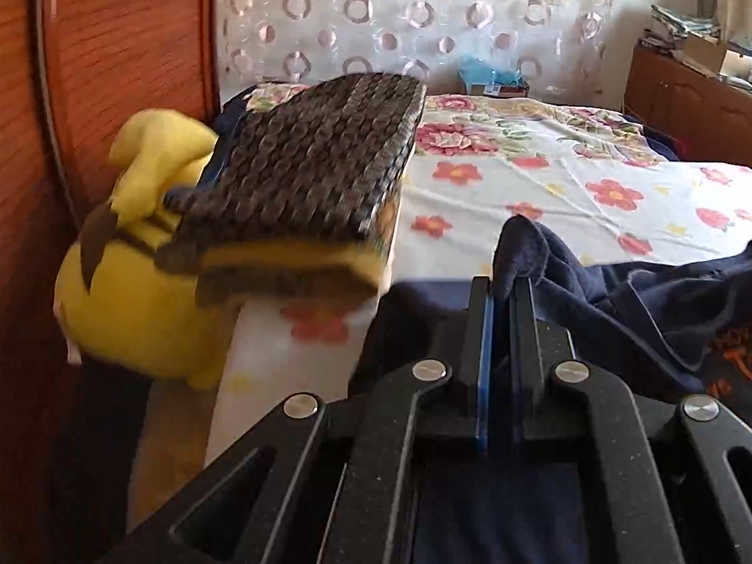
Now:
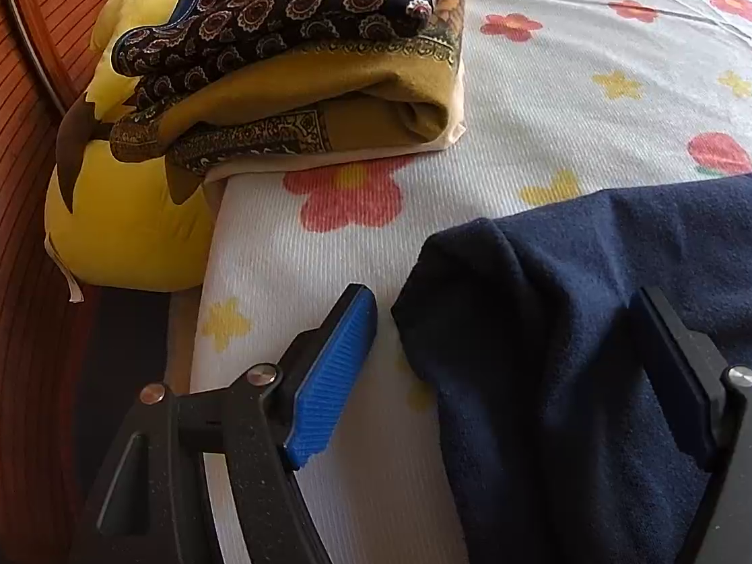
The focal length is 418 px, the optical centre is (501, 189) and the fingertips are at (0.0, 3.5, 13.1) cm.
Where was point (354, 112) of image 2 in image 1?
[325, 278]
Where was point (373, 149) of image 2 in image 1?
[334, 299]
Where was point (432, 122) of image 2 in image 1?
[369, 291]
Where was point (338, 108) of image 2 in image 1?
[316, 276]
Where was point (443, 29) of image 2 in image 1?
[379, 237]
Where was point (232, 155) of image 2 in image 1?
[248, 288]
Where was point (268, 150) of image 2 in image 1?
[272, 290]
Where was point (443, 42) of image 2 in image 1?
[378, 245]
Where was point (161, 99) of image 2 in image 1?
[199, 240]
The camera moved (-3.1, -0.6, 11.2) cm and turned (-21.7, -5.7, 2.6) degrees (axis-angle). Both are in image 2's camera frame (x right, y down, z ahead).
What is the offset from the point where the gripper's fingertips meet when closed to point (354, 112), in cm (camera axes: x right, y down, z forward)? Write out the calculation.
Match in image 1: (325, 278)
Lens distortion: too large to triangulate
Depth ≈ 13.8 cm
Right of the camera ≈ -5.2 cm
Down from the camera ≈ -2.7 cm
Offset = (right, down, depth) − fingertips = (-5.2, -2.7, 13.8) − (0.0, 3.5, 13.1) = (-5.2, -6.2, 0.7) cm
Would the fingertips close on that exact spot? no
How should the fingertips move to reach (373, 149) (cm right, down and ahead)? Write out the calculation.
Match in image 1: (334, 299)
Lens distortion: too large to triangulate
Depth ≈ 14.9 cm
Right of the camera ≈ -4.8 cm
Down from the camera ≈ -1.5 cm
Offset = (right, down, depth) − fingertips = (-4.8, -1.5, 14.9) − (0.0, 3.5, 13.1) = (-4.8, -5.0, 1.8) cm
Would the fingertips close on that exact spot? no
